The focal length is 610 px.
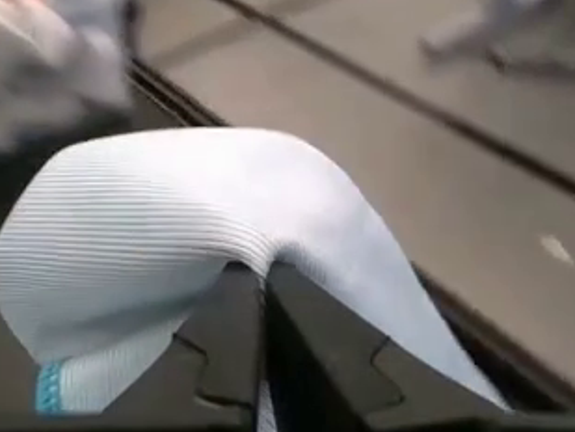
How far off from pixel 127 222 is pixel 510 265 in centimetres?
159.2

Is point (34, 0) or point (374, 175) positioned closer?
point (34, 0)

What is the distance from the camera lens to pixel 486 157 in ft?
6.128

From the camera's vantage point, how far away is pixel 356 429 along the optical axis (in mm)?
63

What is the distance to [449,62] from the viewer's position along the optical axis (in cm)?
222.7

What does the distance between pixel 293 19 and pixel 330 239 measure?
248.0cm

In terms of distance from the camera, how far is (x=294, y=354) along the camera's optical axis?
0.273ft

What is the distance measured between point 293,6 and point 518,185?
127.0 centimetres

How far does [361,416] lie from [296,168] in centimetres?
8.1

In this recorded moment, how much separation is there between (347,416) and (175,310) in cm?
5.9

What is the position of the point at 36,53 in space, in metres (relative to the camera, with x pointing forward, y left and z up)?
(0.530, 0.235, 0.152)

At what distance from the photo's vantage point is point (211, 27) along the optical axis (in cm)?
244.0

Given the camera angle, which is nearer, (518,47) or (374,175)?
(374,175)

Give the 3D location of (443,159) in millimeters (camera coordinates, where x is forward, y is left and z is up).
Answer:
(1864, -459, 172)

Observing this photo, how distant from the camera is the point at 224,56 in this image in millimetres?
2279

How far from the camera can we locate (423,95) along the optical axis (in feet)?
6.848

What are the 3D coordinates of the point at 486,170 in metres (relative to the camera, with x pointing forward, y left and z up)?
(1.830, -0.571, 0.136)

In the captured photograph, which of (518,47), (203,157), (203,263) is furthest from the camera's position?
(518,47)

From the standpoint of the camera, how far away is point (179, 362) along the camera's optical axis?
2.67 inches

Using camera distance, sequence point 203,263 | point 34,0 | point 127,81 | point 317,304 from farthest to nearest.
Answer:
point 127,81 > point 34,0 > point 203,263 > point 317,304

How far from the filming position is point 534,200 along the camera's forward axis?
174.6cm

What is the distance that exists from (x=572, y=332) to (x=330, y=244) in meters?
1.497

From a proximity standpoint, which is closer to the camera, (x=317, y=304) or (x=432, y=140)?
(x=317, y=304)
